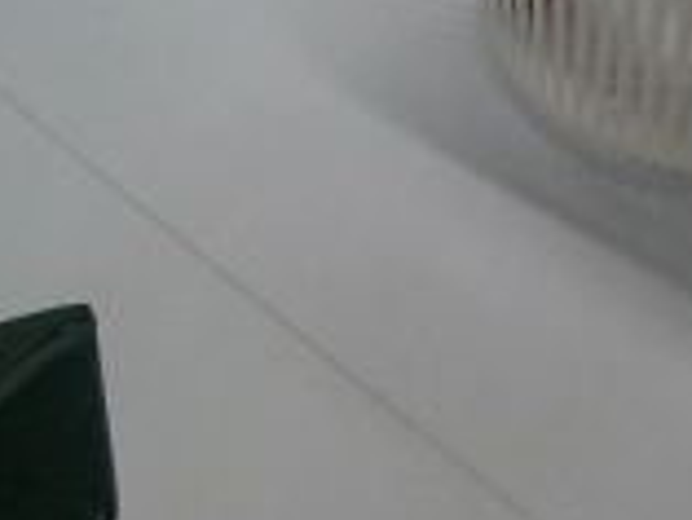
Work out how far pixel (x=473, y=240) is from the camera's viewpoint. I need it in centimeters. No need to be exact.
Approximately 26 cm.
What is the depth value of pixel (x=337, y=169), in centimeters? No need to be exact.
Somewhere near 28 cm.
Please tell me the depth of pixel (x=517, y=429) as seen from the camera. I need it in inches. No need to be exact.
It's roughly 9 in from the lens.
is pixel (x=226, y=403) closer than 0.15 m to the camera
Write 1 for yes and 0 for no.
0
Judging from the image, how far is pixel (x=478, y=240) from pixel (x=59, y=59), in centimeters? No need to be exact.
About 16 cm apart.
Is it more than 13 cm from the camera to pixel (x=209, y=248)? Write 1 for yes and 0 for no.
1
